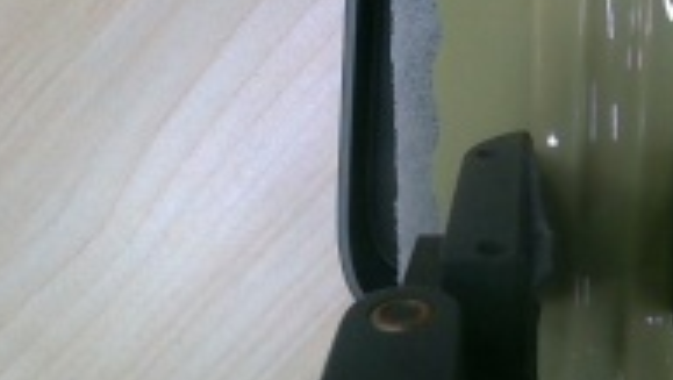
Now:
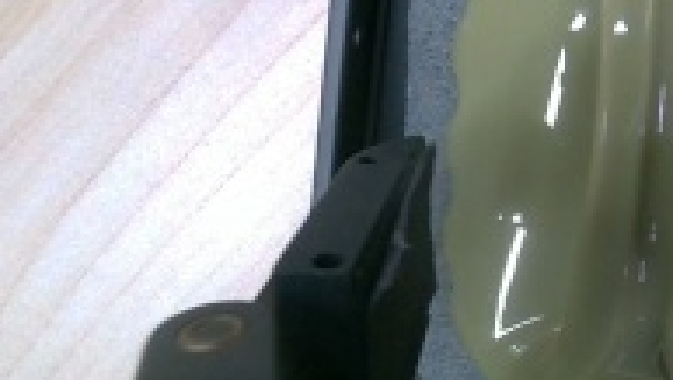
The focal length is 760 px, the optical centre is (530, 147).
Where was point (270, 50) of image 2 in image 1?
[299, 7]
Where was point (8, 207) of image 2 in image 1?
[115, 131]
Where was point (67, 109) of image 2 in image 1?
[155, 57]
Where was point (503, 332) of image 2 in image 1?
hidden
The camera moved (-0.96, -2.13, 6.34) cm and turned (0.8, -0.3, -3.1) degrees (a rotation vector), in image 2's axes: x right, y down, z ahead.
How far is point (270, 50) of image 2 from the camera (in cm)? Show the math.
In image 1: (299, 7)
Lens distortion: small
With the camera's turn undone = (299, 7) rotated by (-0.8, 0.3, 3.1) degrees = (312, 6)
Disparity in y = 6 - 50 = -44 px
Pixels from centre = 6 - 147 = -141 px
Depth = (focal length × move down - pixels from centre × move ahead) / disparity = (760 × (-2.13) - (-141) × 6.34) / (-44) = (-1618.8 - (-893.94)) / (-44) = -724.86 / (-44) = 16.5 cm
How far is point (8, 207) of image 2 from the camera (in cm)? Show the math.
In image 1: (115, 131)
Lens distortion: small
With the camera's turn undone = (115, 131) rotated by (-0.8, 0.3, 3.1) degrees = (121, 119)
Disparity in x = 121 - 8 = 113 px
Pixels from centre = 121 - 530 = -409 px
Depth = (focal length × move right - pixels from centre × move ahead) / disparity = (760 × (-0.96) - (-409) × 6.34) / 113 = (-729.6 - (-2593.06)) / 113 = 1863.46 / 113 = 16.5 cm
